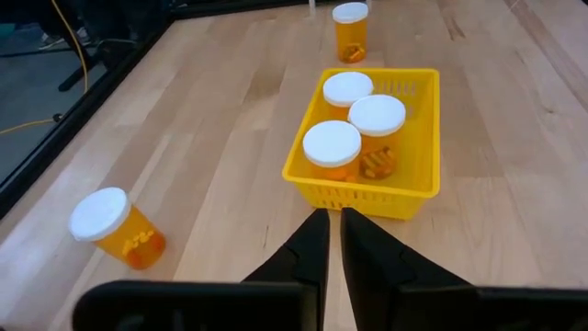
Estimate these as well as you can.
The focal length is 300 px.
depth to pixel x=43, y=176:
35.9 centimeters
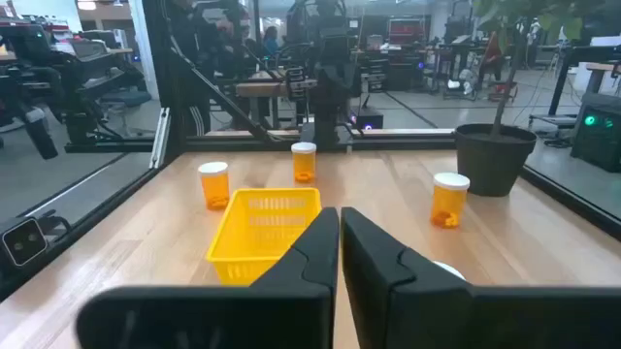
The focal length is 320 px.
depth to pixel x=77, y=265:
36.9 centimeters
